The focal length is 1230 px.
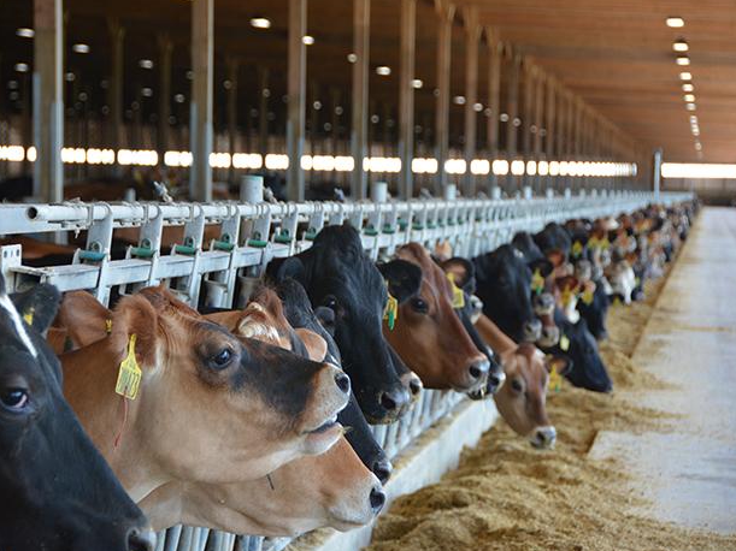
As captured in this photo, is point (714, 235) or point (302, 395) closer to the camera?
point (302, 395)

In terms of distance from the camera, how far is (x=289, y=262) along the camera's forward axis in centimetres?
486

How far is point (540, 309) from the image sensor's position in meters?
9.83

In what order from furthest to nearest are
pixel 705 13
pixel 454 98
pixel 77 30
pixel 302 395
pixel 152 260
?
pixel 454 98, pixel 77 30, pixel 705 13, pixel 152 260, pixel 302 395

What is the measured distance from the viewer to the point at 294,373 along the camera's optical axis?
9.64 ft

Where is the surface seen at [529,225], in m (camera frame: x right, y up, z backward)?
(1.85, 0.57, -14.13)

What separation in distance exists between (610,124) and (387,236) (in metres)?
50.7

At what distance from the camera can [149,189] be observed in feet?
42.8

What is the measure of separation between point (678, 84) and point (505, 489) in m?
28.0

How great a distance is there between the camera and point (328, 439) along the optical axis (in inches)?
117

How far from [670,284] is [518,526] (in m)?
18.6

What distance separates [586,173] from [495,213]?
3871 centimetres

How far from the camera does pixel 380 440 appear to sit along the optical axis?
22.5 ft

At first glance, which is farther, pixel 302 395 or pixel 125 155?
pixel 125 155

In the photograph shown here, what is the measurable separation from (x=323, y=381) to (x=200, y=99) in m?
8.26

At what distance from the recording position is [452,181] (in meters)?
55.6

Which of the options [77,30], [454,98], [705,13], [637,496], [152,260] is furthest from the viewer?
[454,98]

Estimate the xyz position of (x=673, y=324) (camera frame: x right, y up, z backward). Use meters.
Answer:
(4.20, -0.67, -16.96)

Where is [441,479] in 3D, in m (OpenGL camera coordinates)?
(0.49, -1.35, -8.15)

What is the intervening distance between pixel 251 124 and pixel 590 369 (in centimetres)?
3906

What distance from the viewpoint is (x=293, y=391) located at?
115 inches

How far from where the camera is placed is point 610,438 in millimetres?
9179

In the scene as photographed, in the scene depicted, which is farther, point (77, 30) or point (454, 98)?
point (454, 98)
